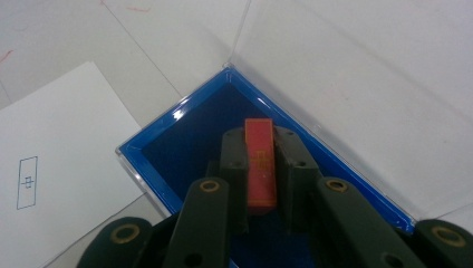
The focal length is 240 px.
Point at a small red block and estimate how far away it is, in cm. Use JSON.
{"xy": [260, 168], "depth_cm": 9.0}
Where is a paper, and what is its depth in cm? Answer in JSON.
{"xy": [60, 151], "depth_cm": 14.7}
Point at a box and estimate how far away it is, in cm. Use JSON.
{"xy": [184, 139], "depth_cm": 13.4}
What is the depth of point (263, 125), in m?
0.098
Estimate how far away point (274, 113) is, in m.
0.140
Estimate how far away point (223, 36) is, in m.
0.186
